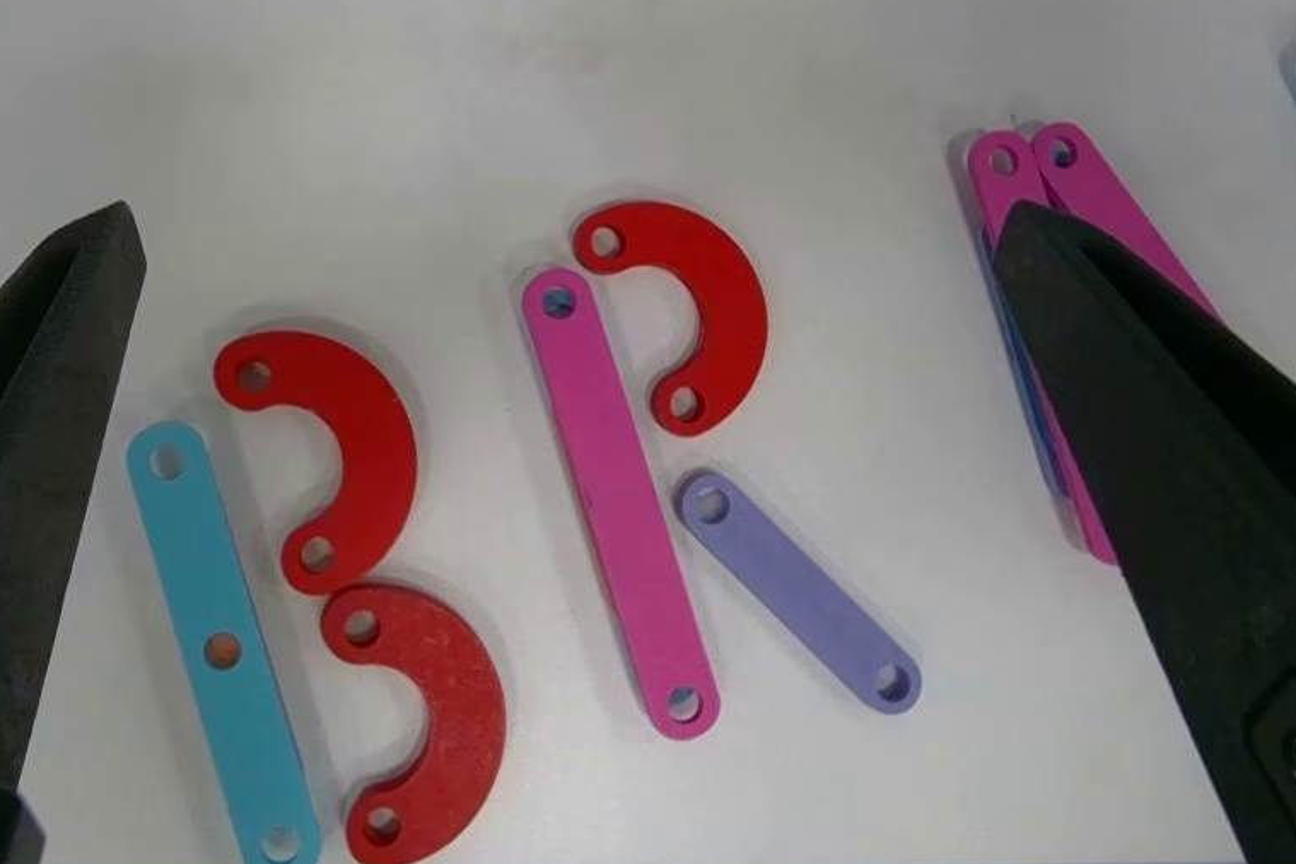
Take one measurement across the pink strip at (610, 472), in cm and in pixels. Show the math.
Actual span: about 13.2 cm
Opposite edges: (548, 270), (692, 736)
Apparent span = sqrt((692 - 548)^2 + (736 - 270)^2) = 488 px
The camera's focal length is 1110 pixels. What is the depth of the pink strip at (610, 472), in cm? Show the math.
Distance = focal length * actual span / apparent span = 1110 * 13.2 / 488 = 30.0 cm
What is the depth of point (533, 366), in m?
0.311
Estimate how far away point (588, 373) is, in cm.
30.3
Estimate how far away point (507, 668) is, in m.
0.299
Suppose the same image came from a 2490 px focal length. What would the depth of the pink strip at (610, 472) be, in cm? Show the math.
Distance = focal length * actual span / apparent span = 2490 * 13.2 / 488 = 67.4 cm
